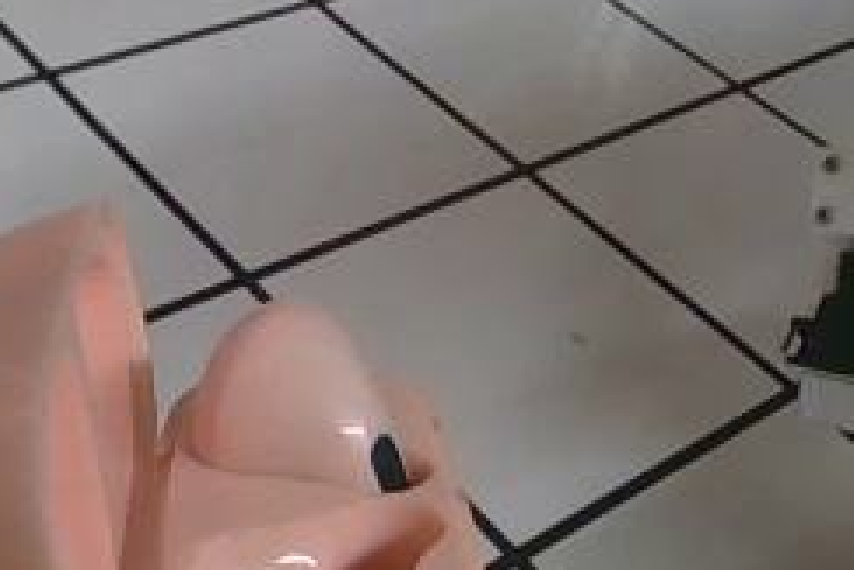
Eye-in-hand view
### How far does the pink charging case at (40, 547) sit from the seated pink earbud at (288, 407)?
Somewhere around 21 millimeters.

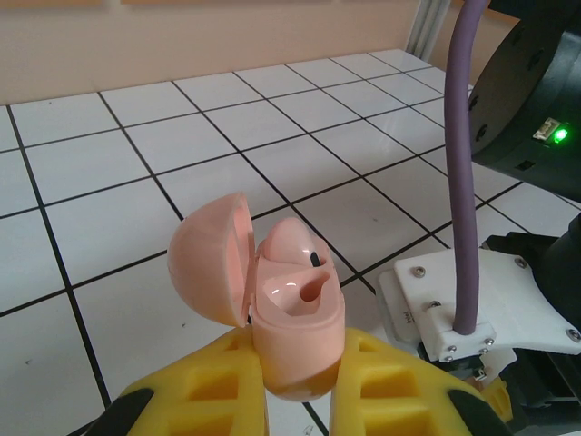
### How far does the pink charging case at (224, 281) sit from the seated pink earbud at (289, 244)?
Somewhere around 24 millimeters.

